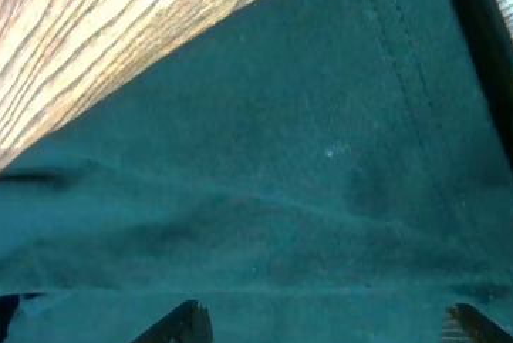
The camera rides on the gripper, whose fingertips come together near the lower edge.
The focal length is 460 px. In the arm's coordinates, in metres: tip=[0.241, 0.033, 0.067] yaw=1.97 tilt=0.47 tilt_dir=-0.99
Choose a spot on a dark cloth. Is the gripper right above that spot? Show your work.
Dark cloth: at (307, 182)
Going straight down, the gripper lands at: (420, 174)
Error right in the image ≈ -0.039 m
Error up in the image ≈ -0.013 m
Image right, in the arm's axes = (cos(yaw), sin(yaw)) = (cos(1.97), sin(1.97)) = (-0.389, 0.921)
Image up, in the arm's axes = (-sin(yaw), cos(yaw)) = (-0.921, -0.389)
Move = error right × image right + error up × image up = -0.039 × (-0.389, 0.921) + (-0.013) × (-0.921, -0.389) = (0.027, -0.031) m
New position = tip + move = (0.241, 0.033) + (0.027, -0.031) = (0.268, 0.002) m
Distance to move = √(0.027² + (-0.031)²) = 0.041 m
Lined up (within 0.02 m)? 0.041 ≥ 0.02, so no
